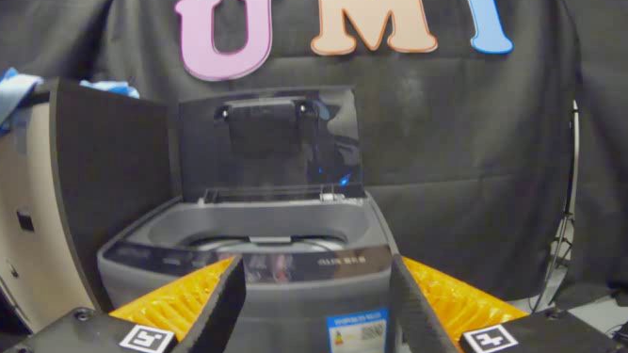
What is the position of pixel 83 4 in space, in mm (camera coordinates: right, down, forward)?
(-698, -544, 569)

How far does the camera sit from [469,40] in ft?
2.249

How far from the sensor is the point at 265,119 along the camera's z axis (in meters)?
0.540

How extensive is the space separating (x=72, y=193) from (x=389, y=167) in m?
0.669

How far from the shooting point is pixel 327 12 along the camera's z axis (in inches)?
25.78

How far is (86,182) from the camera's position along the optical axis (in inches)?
12.33

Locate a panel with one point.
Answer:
(27, 204)

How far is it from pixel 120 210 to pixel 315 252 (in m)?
0.295

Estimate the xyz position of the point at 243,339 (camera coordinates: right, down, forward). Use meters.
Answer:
(-0.077, 0.207, 0.287)

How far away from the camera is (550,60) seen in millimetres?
695

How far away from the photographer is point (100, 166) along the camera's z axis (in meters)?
0.346

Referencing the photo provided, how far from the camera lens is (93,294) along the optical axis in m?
0.288

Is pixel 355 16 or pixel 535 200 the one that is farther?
pixel 535 200

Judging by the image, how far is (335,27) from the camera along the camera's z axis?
665mm

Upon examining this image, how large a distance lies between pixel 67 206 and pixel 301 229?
0.359m

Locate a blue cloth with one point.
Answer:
[4,101]

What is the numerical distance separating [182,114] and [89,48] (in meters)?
0.517

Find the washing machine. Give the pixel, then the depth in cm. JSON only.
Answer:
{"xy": [272, 317], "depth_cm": 28.4}

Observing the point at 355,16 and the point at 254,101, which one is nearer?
the point at 254,101

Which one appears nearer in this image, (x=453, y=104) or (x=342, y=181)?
(x=342, y=181)
